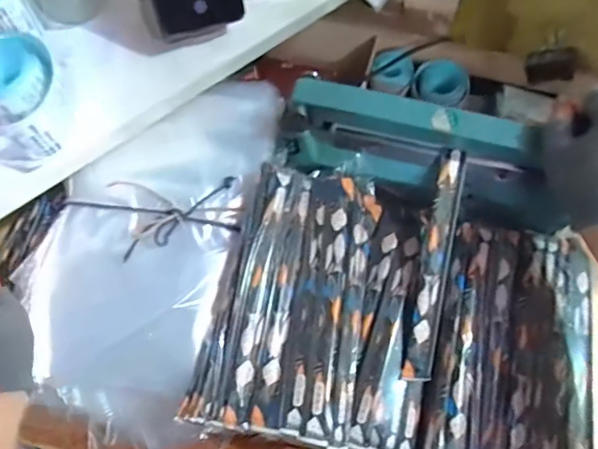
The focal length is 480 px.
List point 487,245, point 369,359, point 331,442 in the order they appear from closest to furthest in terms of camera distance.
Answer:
point 331,442
point 369,359
point 487,245

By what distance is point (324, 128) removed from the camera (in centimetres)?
47.3

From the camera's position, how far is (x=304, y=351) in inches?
15.13

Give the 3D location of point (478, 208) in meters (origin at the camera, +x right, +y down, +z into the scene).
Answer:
(0.174, -0.014, 0.473)

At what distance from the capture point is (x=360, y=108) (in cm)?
44.7

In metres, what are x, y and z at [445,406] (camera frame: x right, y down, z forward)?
(0.125, 0.157, 0.400)

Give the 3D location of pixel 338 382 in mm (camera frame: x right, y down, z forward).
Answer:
(33, 130, 380)

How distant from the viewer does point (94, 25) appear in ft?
1.560

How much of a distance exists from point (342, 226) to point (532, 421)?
0.763ft

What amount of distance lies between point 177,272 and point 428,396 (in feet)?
0.825

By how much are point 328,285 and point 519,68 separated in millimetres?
317

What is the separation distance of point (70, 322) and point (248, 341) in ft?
0.515

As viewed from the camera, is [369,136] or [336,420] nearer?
[336,420]

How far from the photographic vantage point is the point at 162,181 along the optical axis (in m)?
0.455

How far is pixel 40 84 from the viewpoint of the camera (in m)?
0.396

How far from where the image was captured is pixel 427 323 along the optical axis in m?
0.425

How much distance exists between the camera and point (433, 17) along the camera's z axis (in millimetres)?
512

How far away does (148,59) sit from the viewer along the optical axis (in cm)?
45.6

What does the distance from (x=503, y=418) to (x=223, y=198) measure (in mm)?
318

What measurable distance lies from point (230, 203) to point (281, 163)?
0.207 feet

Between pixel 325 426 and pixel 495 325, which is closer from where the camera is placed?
pixel 325 426

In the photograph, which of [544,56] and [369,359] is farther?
[544,56]

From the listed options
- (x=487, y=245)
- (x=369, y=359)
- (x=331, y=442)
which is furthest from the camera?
(x=487, y=245)
